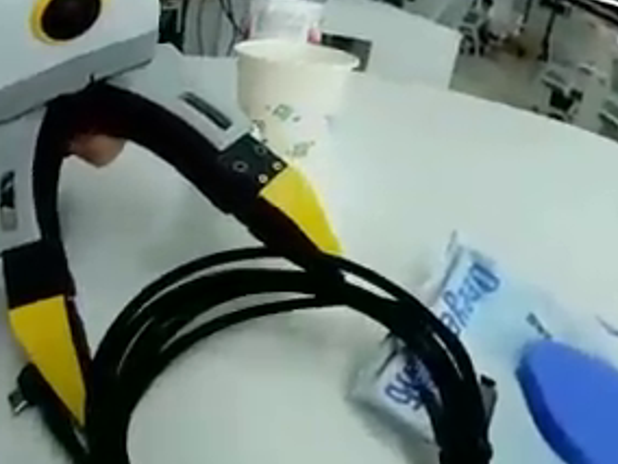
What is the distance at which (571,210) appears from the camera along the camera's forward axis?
0.363 meters

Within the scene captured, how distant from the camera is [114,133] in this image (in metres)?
0.191

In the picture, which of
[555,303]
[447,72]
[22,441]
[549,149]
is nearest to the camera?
[22,441]

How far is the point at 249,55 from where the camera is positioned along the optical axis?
0.834 ft

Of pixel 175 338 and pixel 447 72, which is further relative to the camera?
pixel 447 72

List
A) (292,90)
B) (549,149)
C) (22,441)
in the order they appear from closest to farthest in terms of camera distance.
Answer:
(22,441) < (292,90) < (549,149)

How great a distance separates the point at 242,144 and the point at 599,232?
1.034 ft

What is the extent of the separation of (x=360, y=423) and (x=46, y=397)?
0.370ft

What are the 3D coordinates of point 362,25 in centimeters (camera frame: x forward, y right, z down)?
(198.1, 24.8, -96.6)

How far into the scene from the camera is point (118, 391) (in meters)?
0.135

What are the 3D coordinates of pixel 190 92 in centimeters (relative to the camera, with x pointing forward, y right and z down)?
(18.3, -4.8, -6.0)

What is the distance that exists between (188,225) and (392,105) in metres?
0.347

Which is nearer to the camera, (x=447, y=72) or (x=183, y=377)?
(x=183, y=377)

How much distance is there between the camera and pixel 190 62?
57.1 cm

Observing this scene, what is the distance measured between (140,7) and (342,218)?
16.6 centimetres

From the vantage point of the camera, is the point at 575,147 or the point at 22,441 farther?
the point at 575,147

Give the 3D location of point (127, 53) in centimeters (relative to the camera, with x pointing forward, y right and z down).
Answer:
(16.5, -7.0, -7.4)

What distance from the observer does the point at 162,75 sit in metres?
0.181

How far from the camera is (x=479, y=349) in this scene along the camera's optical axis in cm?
18.1

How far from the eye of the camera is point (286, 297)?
193 mm

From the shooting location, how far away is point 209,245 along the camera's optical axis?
232 mm

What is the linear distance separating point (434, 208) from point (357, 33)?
192.5cm

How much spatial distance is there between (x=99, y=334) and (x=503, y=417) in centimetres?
16.1
